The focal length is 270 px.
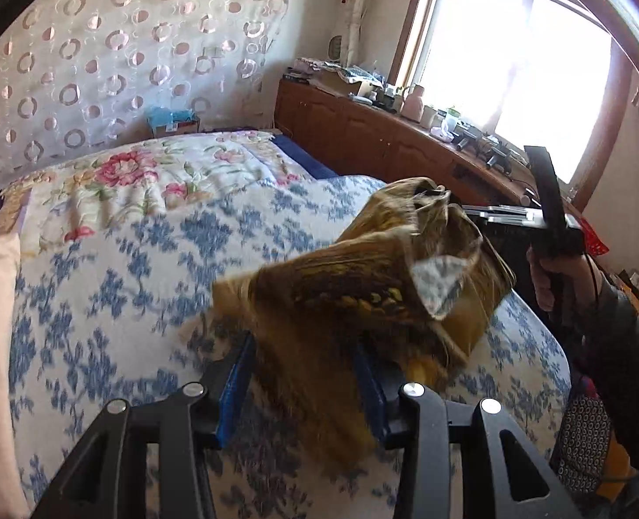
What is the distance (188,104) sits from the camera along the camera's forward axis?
1.479 m

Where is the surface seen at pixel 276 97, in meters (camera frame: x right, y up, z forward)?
(-0.331, 1.307, 1.870)

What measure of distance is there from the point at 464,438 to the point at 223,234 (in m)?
0.262

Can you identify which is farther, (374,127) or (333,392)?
(374,127)

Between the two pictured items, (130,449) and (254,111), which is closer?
(130,449)

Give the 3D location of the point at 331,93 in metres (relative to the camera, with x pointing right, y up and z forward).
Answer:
(0.088, 1.065, 1.497)

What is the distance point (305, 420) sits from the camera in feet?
0.477

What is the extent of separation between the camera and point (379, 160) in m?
1.420

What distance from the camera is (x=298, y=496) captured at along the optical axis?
0.370 feet

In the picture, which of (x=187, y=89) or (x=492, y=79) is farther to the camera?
(x=187, y=89)

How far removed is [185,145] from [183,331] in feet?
3.665

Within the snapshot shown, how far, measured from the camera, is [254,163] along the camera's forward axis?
100.5 centimetres

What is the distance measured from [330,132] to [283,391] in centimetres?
174.0

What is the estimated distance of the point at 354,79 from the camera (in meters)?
1.370

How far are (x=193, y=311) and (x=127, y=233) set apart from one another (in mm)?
127

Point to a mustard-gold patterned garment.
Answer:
(351, 285)

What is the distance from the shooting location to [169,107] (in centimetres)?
140.9

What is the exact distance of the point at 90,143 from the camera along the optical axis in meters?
1.151

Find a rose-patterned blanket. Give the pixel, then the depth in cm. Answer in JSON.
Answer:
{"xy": [133, 175], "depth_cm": 75.7}

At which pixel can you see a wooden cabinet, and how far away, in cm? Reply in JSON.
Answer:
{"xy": [374, 127], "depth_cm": 137.2}
